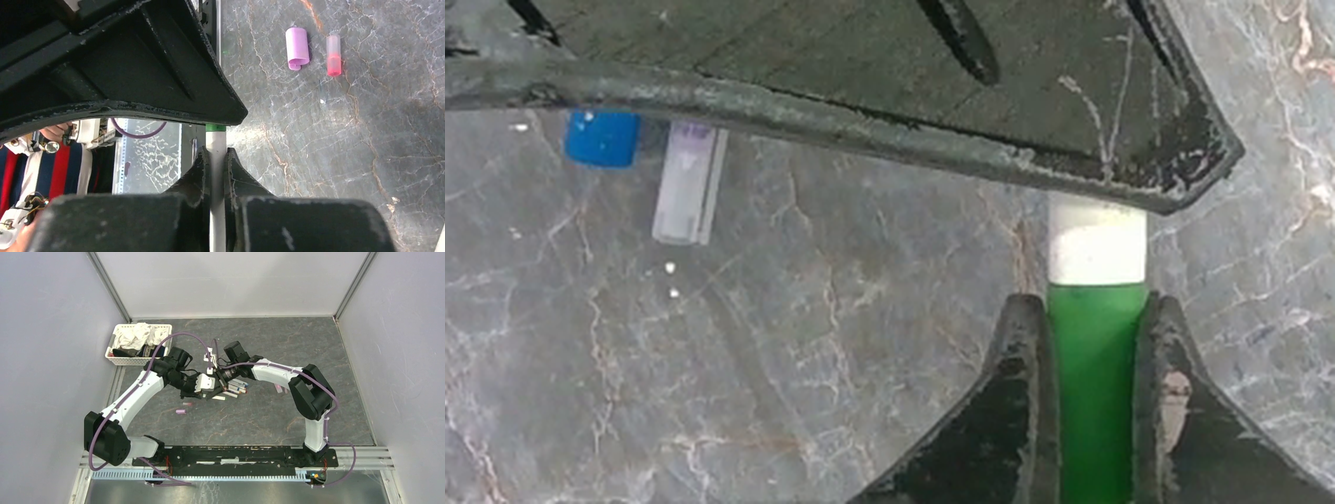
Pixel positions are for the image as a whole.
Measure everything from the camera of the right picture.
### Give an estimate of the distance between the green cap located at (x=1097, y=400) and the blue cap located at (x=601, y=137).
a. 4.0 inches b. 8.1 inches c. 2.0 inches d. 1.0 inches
b

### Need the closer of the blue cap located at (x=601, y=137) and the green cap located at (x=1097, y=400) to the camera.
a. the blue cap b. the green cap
b

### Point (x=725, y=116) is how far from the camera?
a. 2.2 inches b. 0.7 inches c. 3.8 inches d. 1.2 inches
c

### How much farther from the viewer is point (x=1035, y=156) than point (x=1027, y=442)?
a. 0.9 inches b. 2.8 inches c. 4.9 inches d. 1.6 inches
a

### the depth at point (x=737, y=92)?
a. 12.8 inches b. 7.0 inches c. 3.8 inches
c

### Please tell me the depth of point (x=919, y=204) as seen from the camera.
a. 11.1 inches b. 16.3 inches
a

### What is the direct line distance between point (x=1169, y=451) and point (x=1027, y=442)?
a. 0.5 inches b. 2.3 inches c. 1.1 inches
a

